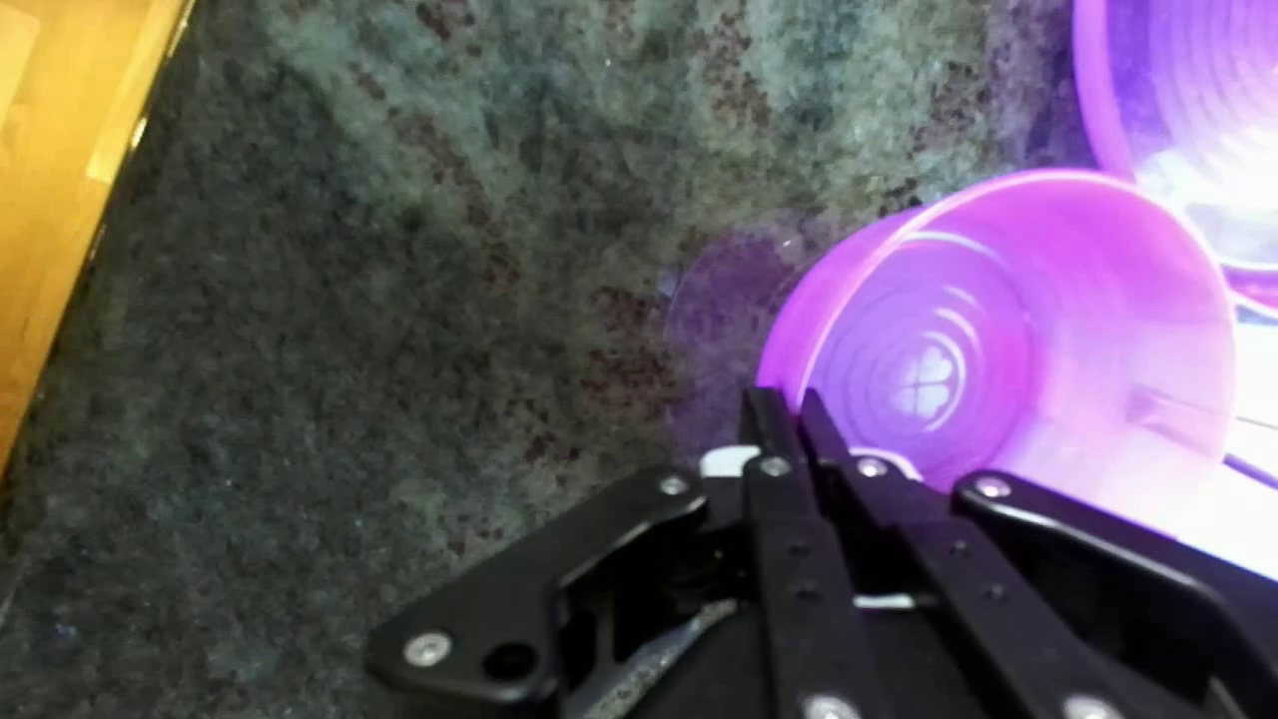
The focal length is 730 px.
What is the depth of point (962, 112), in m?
0.213
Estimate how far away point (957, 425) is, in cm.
21.3
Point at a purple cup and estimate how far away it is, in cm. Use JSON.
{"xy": [1004, 331], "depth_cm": 20.8}
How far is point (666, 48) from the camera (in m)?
0.193
